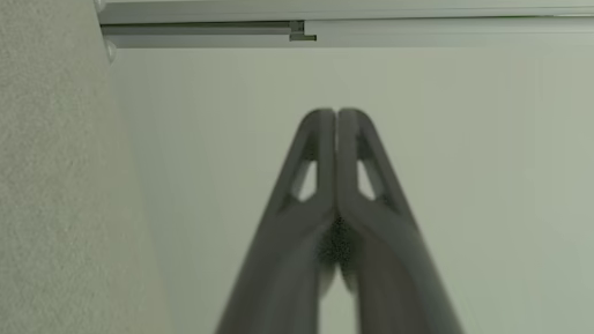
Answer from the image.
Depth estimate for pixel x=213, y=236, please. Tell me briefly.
91.9 cm from the camera.
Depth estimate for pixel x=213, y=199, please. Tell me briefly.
87.9 cm from the camera.
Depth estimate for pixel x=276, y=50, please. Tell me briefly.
73.6 cm from the camera.
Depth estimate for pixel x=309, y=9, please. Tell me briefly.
69.5 cm from the camera.
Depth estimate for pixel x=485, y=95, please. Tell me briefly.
75.0 cm from the camera.
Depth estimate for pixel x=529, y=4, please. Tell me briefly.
66.7 cm from the camera.
